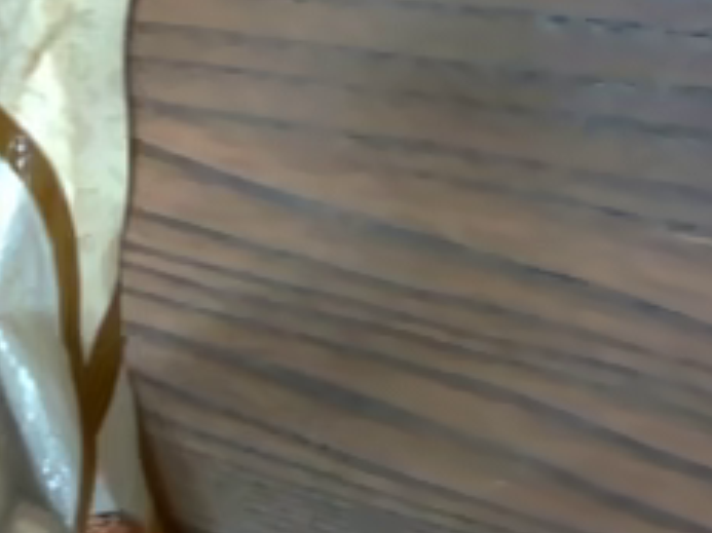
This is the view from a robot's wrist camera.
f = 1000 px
Query: Tell me how far into the scene pixel column 112, row 315 sits, measured from the camera.
A. 0.181 m
B. 0.390 m
Result: A
Query: What's the distance from my viewpoint to pixel column 466, row 260?
A. 0.178 m
B. 0.102 m
Result: A
Query: Find the depth of pixel column 137, row 66.
A. 0.179 m
B. 0.108 m
Result: A
Query: What is the distance between the camera and pixel column 368, row 4?
A. 0.063 m
B. 0.038 m
C. 0.175 m
D. 0.105 m
Result: C
